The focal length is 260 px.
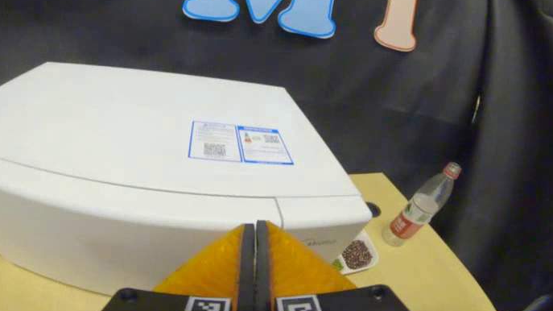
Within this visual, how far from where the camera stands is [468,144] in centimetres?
71.6

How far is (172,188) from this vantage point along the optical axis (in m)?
0.163

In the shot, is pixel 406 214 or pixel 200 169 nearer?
pixel 200 169

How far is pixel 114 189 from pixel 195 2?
0.463 m

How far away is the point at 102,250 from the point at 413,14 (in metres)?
0.856

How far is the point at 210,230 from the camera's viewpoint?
0.153m

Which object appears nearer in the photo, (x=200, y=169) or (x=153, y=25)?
(x=200, y=169)

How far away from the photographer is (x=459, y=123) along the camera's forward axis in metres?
0.774

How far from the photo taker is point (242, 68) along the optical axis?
0.541m

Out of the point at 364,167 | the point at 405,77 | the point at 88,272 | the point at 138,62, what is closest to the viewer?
the point at 88,272

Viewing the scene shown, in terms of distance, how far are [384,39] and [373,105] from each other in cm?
21.3

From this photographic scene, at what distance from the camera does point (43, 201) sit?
11.5 cm

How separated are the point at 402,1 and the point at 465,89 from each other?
0.429m

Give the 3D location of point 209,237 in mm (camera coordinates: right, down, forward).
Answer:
(-42, 62, 156)

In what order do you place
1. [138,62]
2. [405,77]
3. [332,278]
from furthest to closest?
[405,77] → [138,62] → [332,278]

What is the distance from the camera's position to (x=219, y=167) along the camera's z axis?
0.195 meters

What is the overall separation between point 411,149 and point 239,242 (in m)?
0.837

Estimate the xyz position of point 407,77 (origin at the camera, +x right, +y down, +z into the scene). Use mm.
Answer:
(396, -243, 661)

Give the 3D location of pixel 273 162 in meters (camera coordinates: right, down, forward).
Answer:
(-0.003, 0.007, 0.219)

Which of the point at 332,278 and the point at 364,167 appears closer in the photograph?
the point at 332,278

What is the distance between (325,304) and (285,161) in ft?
0.527

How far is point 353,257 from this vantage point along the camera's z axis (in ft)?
1.465

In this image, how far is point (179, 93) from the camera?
0.293 meters
